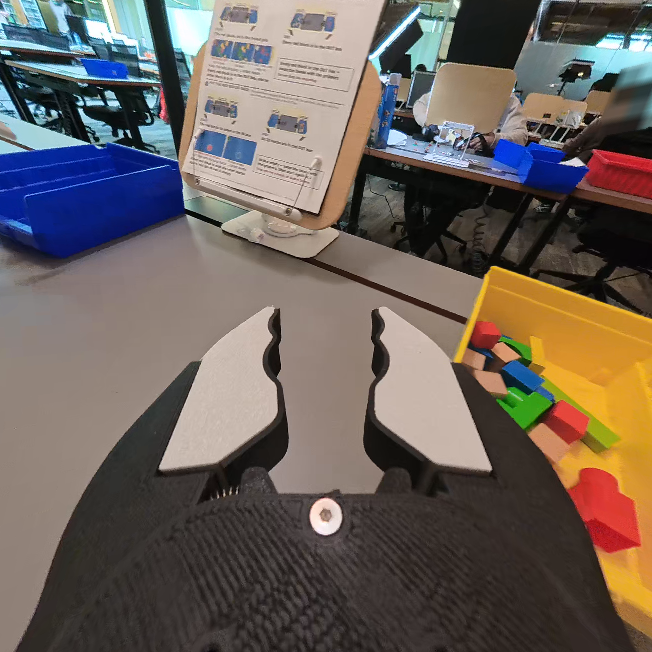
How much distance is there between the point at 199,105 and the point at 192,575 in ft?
2.09

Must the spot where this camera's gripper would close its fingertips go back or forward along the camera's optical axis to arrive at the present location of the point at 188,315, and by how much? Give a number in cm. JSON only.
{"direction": "forward", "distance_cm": 23.7}

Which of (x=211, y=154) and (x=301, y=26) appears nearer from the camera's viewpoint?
(x=301, y=26)

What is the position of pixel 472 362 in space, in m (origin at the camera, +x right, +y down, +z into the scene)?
(0.177, 0.044, 0.331)

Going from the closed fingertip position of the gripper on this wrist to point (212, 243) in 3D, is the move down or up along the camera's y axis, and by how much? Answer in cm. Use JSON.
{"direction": "up", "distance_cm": 15.4}

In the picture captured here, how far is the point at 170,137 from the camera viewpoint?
4.19m

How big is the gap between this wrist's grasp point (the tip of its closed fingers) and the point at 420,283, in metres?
0.42

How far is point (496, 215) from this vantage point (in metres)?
3.19

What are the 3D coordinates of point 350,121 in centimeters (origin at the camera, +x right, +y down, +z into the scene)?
(3.5, -29.6, 39.6)

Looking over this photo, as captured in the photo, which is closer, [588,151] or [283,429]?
[283,429]

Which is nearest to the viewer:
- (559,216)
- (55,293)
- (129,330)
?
(129,330)

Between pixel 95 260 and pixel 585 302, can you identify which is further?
pixel 95 260

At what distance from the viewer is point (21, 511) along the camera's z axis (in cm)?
20.7

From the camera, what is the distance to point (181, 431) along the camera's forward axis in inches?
2.72

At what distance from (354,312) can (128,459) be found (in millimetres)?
382

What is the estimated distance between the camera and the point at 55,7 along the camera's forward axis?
3.96m

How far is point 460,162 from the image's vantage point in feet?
4.66

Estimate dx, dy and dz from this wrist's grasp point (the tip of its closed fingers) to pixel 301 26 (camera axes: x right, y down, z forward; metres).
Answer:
(-0.036, -0.428, 0.254)

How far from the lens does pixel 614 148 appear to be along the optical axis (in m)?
1.97

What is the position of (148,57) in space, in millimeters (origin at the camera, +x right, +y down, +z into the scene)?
(-2756, -4164, 4249)

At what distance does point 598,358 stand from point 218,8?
767 mm

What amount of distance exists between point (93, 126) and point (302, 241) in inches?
196.65

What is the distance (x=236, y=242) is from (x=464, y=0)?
141.4cm

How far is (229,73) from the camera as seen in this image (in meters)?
0.45

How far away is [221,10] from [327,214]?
0.37 metres

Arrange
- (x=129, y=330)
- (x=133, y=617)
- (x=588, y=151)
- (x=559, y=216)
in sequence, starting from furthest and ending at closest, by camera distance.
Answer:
(x=588, y=151)
(x=559, y=216)
(x=129, y=330)
(x=133, y=617)

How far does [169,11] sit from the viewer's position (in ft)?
15.14
